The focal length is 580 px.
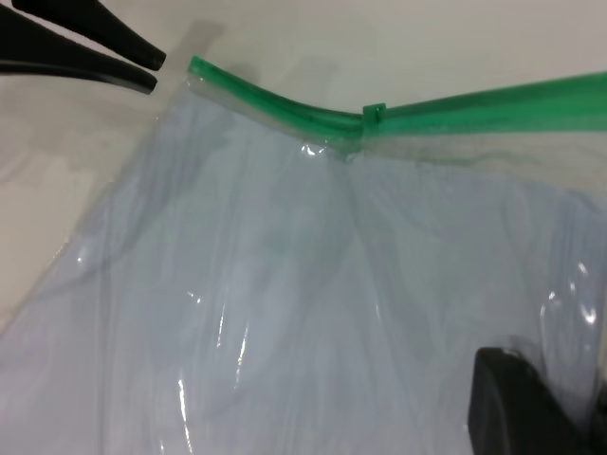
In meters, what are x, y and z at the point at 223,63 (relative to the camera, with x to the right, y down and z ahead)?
(-0.044, -0.099, 0.337)

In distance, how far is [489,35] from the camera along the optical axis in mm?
270

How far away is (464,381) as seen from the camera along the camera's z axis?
0.775 ft

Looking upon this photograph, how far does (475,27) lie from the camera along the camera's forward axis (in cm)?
27.5

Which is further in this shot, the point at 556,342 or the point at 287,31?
the point at 287,31

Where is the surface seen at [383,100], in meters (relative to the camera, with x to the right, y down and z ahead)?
(0.042, -0.064, 0.282)

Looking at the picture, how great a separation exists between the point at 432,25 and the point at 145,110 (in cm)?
17.4

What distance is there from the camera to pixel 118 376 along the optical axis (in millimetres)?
294

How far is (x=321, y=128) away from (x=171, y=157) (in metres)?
0.091

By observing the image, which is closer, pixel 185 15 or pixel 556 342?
pixel 556 342

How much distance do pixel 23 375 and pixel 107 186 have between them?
0.114 meters

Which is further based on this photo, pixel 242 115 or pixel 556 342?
pixel 242 115

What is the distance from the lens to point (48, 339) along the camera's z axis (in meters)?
0.317

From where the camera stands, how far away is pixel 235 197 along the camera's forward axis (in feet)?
1.047

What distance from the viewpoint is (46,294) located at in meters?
0.329

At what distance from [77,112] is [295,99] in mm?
156

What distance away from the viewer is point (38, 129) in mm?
383

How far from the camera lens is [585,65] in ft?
0.817

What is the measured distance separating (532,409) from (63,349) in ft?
0.891

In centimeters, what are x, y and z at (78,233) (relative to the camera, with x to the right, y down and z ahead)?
(-12.8, 0.1, 33.7)

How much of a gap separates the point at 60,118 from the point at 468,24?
258 millimetres
